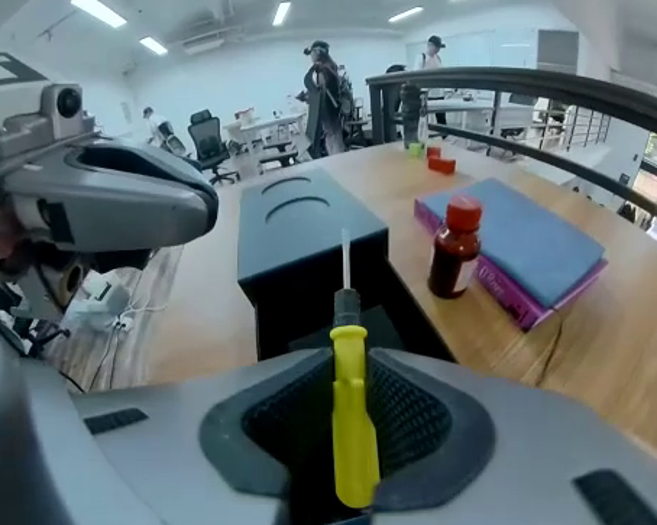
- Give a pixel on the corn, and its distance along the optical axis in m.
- corn not found
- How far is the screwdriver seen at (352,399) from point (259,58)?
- 5.9 m
